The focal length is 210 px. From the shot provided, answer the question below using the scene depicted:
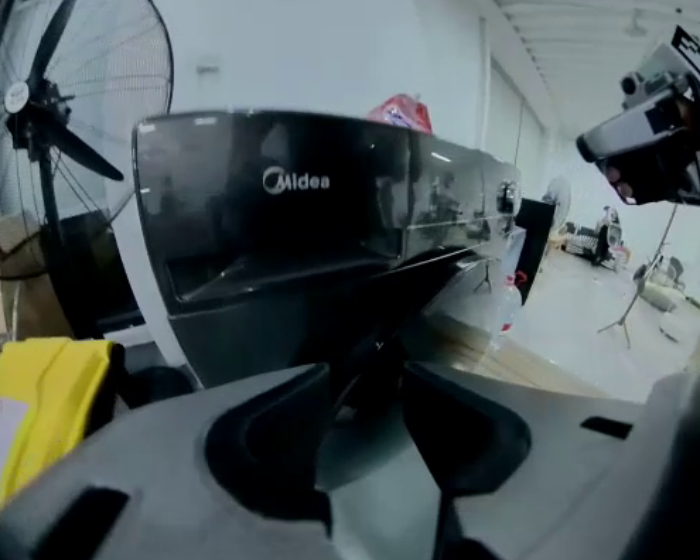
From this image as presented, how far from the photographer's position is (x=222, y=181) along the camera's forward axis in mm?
113

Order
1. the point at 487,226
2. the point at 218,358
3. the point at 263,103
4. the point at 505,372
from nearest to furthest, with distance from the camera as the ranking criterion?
the point at 218,358 < the point at 487,226 < the point at 263,103 < the point at 505,372

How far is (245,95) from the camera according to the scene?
0.58 meters

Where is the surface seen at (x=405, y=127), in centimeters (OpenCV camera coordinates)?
(4.6, -13.1, 15.3)

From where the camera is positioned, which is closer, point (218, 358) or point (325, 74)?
point (218, 358)

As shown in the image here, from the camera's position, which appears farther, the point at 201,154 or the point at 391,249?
the point at 391,249

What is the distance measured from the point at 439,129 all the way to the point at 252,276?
5.247 feet

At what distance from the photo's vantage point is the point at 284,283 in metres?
0.16

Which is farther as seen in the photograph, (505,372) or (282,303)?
(505,372)

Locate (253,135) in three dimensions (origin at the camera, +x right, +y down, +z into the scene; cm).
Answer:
(-6.1, -8.8, 10.9)

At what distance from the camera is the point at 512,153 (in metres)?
2.15

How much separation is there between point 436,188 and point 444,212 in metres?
0.04

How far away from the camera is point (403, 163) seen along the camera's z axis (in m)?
0.17

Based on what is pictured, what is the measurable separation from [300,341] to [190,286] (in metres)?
0.10

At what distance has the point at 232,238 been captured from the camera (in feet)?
0.43

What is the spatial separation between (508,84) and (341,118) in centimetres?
330.9

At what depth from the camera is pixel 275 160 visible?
122mm

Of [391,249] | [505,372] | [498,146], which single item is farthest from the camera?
[498,146]

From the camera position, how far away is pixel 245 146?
0.11 meters

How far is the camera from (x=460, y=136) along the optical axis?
1.33 metres

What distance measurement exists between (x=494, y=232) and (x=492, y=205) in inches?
2.31

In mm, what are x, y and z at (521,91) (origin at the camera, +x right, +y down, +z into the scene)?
(2442, -2700, 1811)

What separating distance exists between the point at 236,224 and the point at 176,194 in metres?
0.04
